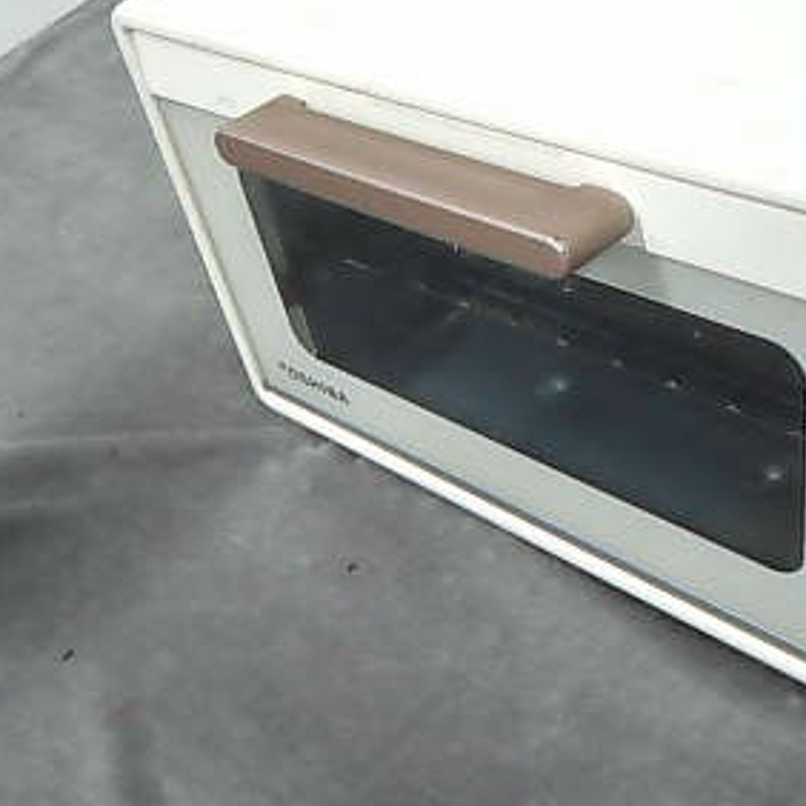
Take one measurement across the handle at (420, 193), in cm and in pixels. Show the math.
Physical size: about 2.4 cm
Edge pixels: (409, 231), (433, 149)
Apparent size = sqrt((433 - 409)^2 + (231 - 149)^2) = 85 px
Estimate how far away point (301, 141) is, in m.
0.39
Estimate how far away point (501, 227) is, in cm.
33.1
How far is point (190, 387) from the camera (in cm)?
62.8
